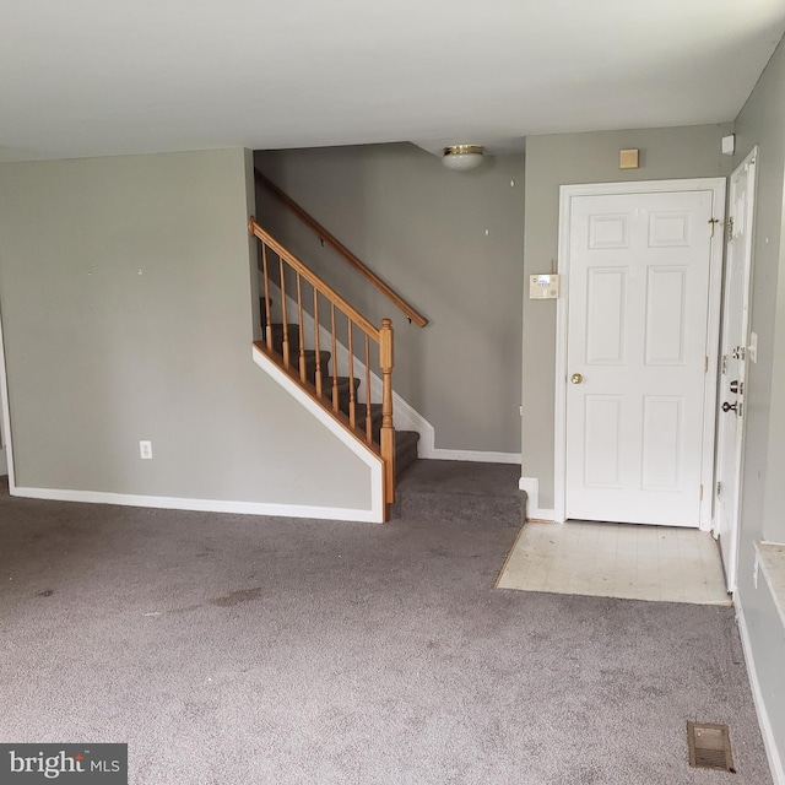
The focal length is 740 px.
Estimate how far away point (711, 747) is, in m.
2.170
